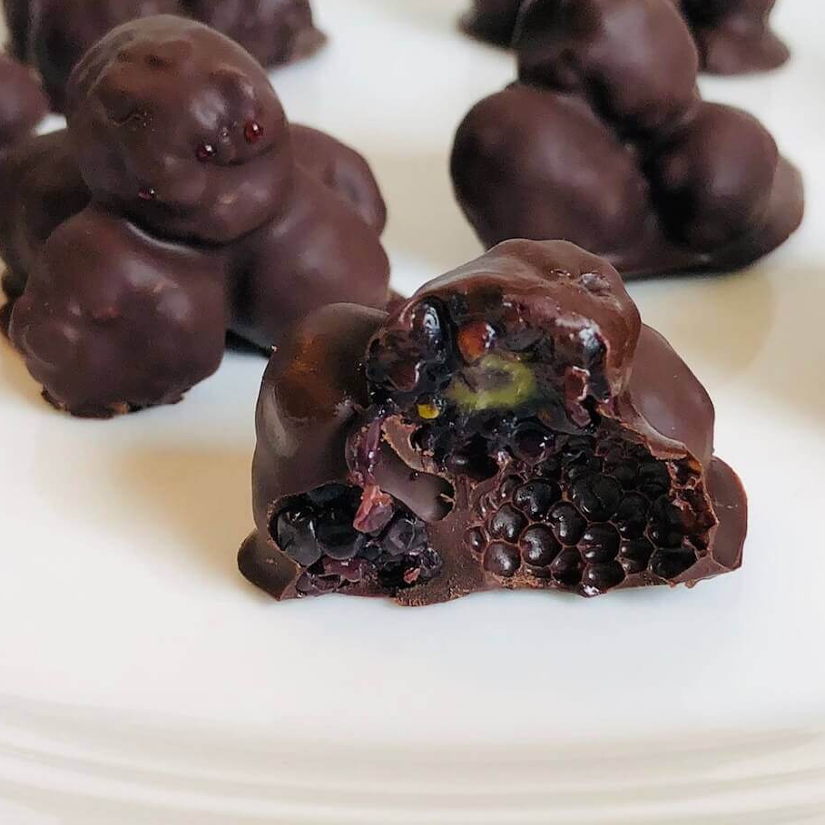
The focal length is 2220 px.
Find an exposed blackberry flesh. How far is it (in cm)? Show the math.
Position in the image: (352, 546)
Edges: (274, 525), (441, 564)
Span in pixels = sqrt((441 - 274)**2 + (564 - 525)**2) = 171 px
Physical span ~ 1.7 cm
Depth = focal length * physical span / span in pixels = 2220 * 1.7 / 171 = 22.1 cm
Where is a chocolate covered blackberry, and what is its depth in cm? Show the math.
Position in the image: (487, 445)
Edges: (256, 454), (710, 432)
Span in pixels = sqrt((710 - 256)**2 + (454 - 432)**2) = 455 px
Physical span ~ 4.5 cm
Depth = focal length * physical span / span in pixels = 2220 * 4.5 / 455 = 22.0 cm
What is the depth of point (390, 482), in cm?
21.8
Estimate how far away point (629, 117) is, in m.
0.271
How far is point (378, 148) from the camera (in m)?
0.317
